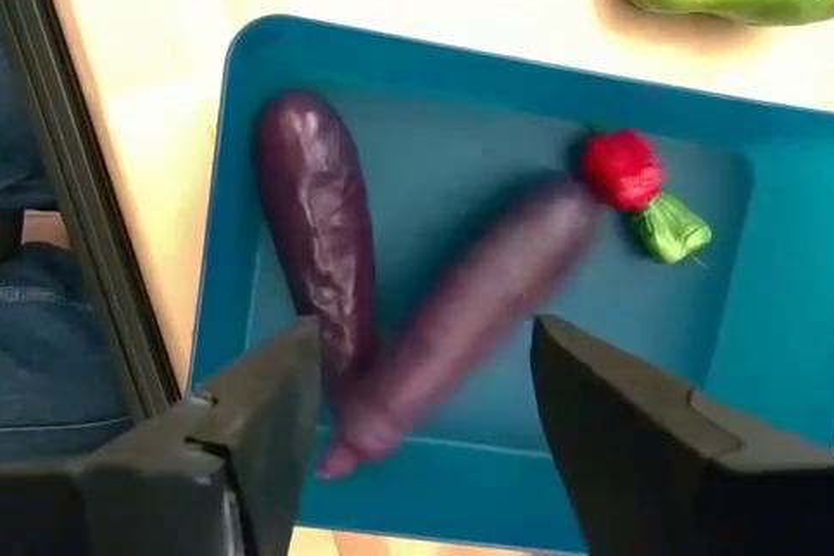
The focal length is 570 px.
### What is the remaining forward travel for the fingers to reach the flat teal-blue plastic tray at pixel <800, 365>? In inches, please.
Something like 4.5 in.

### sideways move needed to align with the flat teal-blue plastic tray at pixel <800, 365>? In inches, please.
6.7 in right or so.

